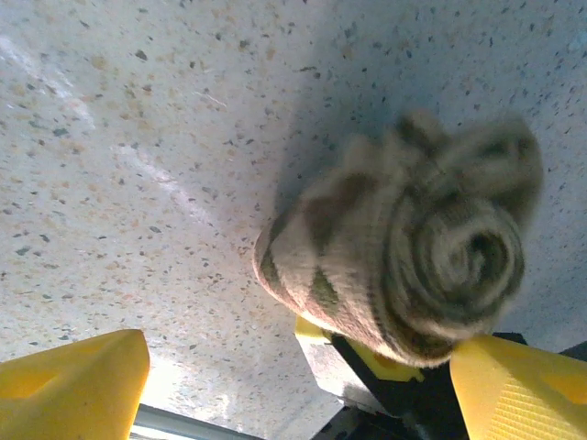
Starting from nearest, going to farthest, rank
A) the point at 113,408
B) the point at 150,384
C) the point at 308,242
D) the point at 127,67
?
the point at 113,408 → the point at 127,67 → the point at 308,242 → the point at 150,384

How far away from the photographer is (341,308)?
0.111m

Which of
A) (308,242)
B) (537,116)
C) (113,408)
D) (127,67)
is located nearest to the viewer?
(113,408)

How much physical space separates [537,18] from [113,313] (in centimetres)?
20.6

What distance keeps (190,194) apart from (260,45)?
0.191ft

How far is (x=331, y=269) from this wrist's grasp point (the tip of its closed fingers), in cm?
2.9

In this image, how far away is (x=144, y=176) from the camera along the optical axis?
12.3 cm

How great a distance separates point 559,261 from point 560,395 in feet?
0.731

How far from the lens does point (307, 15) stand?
10.3cm

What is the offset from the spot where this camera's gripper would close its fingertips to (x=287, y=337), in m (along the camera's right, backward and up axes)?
(-0.005, -0.124, -0.038)

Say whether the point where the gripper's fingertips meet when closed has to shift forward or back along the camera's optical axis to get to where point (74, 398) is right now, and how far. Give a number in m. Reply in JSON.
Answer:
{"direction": "back", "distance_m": 0.028}

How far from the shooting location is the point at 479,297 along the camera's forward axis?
105 millimetres

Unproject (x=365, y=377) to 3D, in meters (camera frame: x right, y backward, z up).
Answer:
(0.028, -0.138, -0.061)

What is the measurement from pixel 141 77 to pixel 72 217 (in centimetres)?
5.9

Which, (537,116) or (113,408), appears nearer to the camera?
(113,408)

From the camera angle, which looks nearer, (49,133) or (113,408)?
(113,408)

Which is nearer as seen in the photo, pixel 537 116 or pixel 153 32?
pixel 153 32

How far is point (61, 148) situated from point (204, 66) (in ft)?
0.169

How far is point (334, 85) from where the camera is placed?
11.9cm

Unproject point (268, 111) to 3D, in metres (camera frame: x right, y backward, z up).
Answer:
(-0.008, -0.119, 0.036)

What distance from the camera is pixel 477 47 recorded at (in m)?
0.122

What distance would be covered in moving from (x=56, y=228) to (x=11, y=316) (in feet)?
0.184

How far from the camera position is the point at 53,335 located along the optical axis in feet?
0.540

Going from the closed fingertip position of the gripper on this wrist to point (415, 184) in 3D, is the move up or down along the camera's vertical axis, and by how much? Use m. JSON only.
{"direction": "up", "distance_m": 0.045}

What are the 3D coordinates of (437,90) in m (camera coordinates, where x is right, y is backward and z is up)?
(0.052, -0.130, 0.047)

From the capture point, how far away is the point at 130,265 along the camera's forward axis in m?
0.148

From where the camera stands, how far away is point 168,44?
0.099m
